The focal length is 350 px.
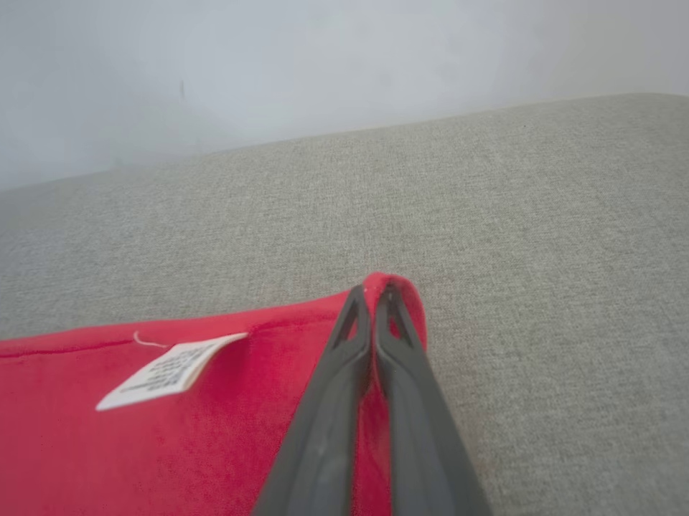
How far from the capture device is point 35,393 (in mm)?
148

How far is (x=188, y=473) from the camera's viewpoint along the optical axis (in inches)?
4.43

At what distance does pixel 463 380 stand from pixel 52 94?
1.602 feet

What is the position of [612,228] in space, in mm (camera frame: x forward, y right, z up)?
(149, 125, 15)

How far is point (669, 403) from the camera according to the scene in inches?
3.78

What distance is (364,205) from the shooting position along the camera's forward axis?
19.3 cm

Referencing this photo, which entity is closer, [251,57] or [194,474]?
[194,474]

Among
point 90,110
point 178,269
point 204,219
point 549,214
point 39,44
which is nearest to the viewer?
point 549,214

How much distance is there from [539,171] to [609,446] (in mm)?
146

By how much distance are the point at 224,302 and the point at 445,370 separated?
100 millimetres

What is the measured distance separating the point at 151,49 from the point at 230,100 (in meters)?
0.08

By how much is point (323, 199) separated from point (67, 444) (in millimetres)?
155

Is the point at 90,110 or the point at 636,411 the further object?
the point at 90,110

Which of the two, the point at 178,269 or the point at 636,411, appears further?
the point at 178,269

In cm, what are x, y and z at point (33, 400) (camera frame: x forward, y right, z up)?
(14.6, -12.5, -5.8)

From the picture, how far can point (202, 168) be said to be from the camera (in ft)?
0.86

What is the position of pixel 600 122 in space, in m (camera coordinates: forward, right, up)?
(0.216, 0.169, 0.091)

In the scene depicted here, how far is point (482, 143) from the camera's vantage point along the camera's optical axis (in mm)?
220

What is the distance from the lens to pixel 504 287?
0.14m

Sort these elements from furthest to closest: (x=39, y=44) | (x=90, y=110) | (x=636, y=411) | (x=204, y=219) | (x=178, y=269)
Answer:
(x=90, y=110), (x=39, y=44), (x=204, y=219), (x=178, y=269), (x=636, y=411)

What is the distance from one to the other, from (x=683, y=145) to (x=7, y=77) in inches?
23.04

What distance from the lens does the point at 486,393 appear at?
11.0cm

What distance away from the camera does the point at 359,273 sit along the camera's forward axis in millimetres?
157
